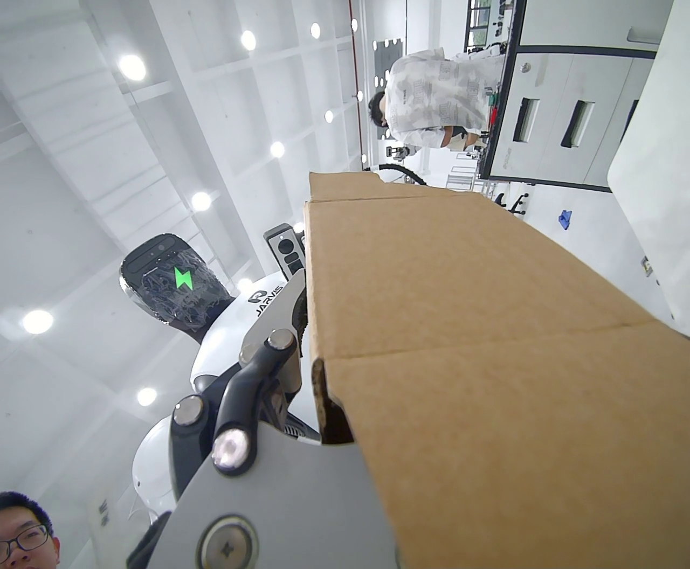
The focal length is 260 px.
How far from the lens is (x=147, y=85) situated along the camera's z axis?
3.620 m

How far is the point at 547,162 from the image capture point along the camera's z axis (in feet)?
2.525

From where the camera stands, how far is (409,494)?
4.5 cm

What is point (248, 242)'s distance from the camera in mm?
4793

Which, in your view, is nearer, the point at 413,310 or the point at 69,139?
the point at 413,310

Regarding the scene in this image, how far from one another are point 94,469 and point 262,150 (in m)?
5.943

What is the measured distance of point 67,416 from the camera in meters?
3.434

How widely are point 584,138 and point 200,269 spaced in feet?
3.620

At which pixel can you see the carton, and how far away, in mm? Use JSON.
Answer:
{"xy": [457, 324], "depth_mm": 70}

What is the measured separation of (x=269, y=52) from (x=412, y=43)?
3620mm

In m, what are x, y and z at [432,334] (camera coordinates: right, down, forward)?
(0.026, 0.015, 0.068)

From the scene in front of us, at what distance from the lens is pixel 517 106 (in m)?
0.712

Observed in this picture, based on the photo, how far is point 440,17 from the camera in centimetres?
531.3

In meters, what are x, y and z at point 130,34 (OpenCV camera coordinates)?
(-2.843, -3.408, 3.312)

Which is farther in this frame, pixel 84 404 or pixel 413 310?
pixel 84 404

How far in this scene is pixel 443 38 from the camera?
549.9 centimetres

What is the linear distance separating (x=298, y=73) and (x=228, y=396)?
6718mm

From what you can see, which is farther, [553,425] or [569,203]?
[569,203]
